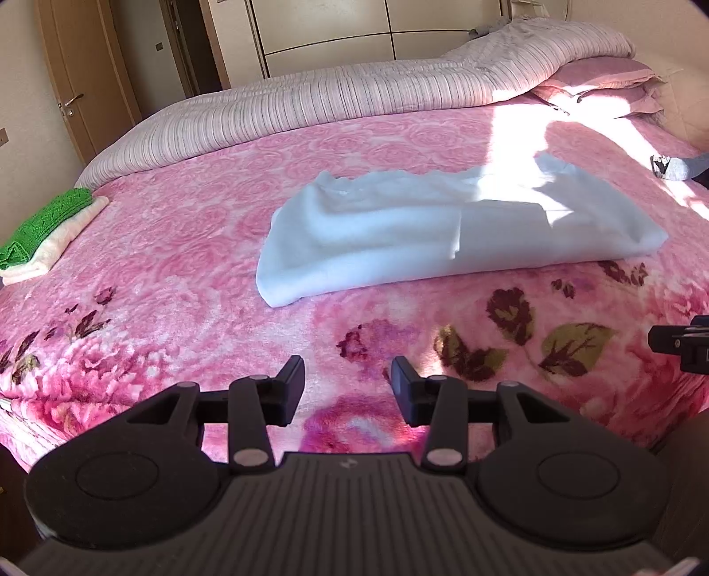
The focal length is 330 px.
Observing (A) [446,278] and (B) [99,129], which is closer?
(A) [446,278]

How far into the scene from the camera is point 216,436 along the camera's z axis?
21.4 cm

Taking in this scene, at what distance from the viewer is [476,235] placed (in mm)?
283

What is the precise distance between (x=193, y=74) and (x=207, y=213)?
132.97 inches

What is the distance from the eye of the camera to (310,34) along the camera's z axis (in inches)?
68.20

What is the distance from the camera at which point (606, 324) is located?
21.5cm

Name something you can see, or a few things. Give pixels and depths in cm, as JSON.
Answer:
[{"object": "white garment", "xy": [443, 231], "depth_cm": 29.1}]

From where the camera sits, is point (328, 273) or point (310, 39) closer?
point (328, 273)

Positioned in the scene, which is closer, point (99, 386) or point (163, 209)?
point (99, 386)

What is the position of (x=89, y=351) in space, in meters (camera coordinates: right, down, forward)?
(-0.294, 0.076, 0.288)

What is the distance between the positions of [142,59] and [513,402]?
385.5 centimetres

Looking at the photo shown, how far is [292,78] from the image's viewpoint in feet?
3.109

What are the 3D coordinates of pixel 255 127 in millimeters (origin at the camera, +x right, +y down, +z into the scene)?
(-248, -425, 802)

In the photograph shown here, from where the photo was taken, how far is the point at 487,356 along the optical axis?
224 mm

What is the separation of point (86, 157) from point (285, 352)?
7.229 feet

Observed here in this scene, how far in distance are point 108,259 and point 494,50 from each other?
4.055ft

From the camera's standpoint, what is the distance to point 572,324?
0.735 ft

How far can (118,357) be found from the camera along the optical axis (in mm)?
280
